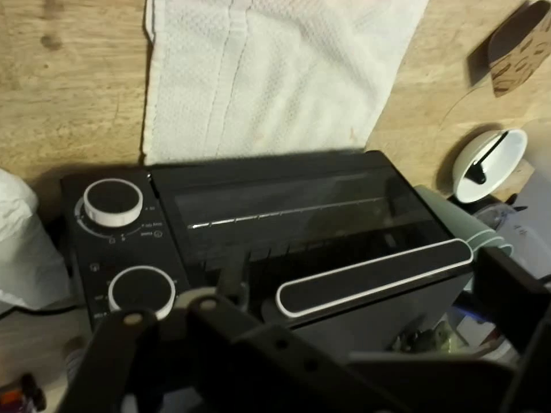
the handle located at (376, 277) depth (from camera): 36 cm.
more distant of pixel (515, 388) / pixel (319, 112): Pixel (319, 112).
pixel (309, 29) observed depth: 38 cm.
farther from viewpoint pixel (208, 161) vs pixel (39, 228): Pixel (208, 161).
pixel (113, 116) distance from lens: 36 cm.
